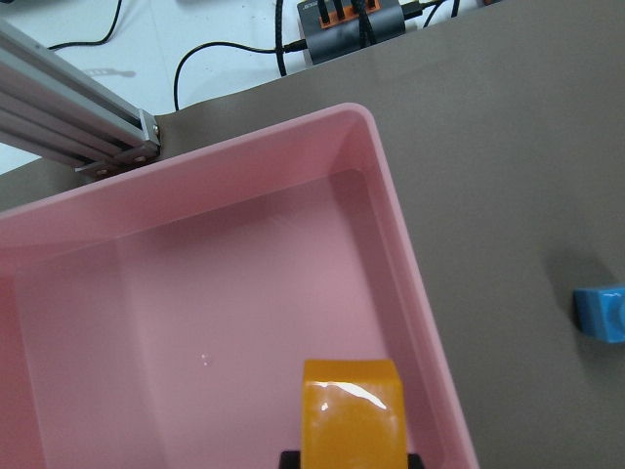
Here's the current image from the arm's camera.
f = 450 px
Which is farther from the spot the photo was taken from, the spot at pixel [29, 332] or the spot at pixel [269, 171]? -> The spot at pixel [29, 332].
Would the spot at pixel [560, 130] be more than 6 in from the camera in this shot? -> Yes.
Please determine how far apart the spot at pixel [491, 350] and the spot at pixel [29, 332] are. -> 14.1 in.
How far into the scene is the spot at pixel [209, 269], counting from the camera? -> 13.7 in.
